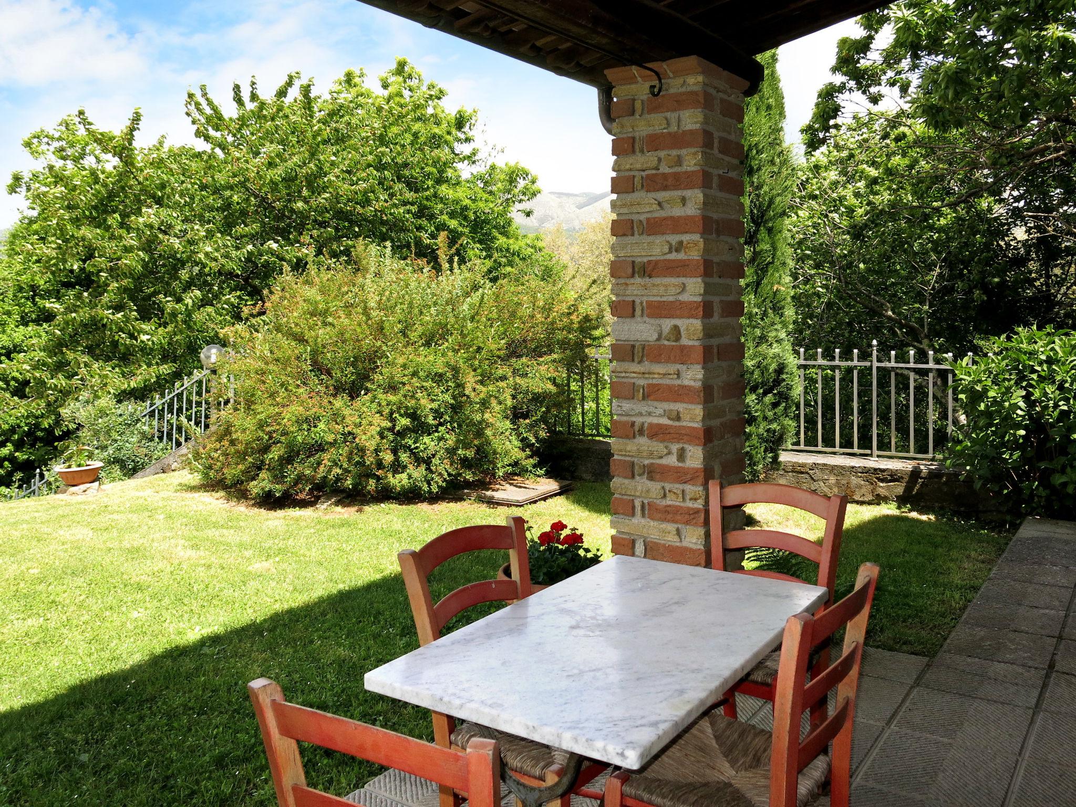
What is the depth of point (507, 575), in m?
2.818
